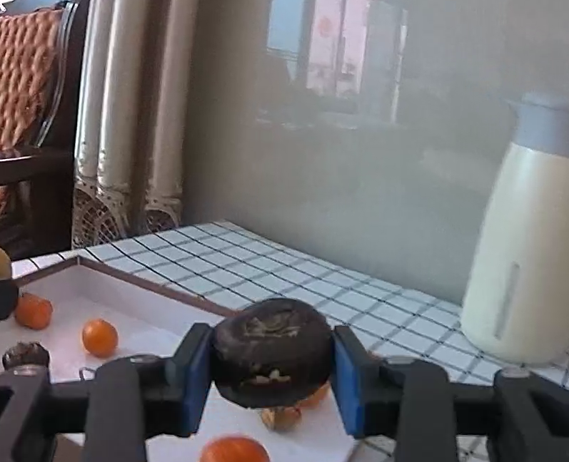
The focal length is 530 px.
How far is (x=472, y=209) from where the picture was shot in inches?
25.16

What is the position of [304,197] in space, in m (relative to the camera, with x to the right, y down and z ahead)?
(0.030, -0.050, 0.795)

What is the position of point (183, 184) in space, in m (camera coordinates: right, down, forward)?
(-0.183, -0.084, 0.948)

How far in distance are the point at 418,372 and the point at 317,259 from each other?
2.158 ft

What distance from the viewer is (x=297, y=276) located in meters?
0.68

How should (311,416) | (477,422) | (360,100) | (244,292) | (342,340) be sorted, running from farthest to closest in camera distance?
(360,100) → (244,292) → (311,416) → (342,340) → (477,422)

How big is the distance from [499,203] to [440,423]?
1.592ft

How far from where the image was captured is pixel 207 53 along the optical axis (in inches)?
34.63

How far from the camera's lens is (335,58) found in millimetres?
733

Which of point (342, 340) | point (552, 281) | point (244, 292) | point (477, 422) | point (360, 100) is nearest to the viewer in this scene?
point (477, 422)

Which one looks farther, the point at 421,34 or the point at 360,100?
the point at 360,100

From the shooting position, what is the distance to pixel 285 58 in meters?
0.78

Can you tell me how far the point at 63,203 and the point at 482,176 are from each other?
2.414 feet

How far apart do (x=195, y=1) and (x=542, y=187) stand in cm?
61.3

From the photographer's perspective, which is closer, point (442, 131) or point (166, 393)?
point (166, 393)

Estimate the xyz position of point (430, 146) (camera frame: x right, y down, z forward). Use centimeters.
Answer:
(18.8, -10.8, 66.4)

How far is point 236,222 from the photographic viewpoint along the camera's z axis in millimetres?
884

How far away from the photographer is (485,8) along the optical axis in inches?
23.17

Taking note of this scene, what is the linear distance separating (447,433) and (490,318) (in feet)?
1.59

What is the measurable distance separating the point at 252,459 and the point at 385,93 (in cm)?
53.3

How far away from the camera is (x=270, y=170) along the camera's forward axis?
82.8 cm

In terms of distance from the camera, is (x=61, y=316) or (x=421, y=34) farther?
(x=421, y=34)

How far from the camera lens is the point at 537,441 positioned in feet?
0.22
